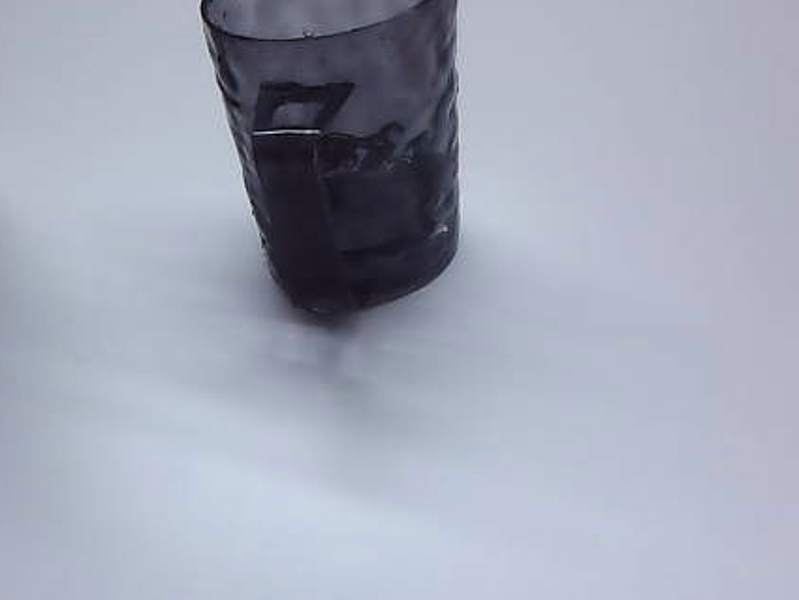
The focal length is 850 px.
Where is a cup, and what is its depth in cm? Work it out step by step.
Location: (335, 136)
Edges: (237, 153), (456, 93)
Span in the image = sqrt((456 - 237)^2 + (153 - 93)^2) = 227 px
Real span: about 7.1 cm
Distance = focal length * real span / span in the image = 850 * 7.1 / 227 = 26.6 cm
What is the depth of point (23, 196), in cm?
38.5
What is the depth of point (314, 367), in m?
0.275
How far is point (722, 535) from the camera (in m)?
0.210
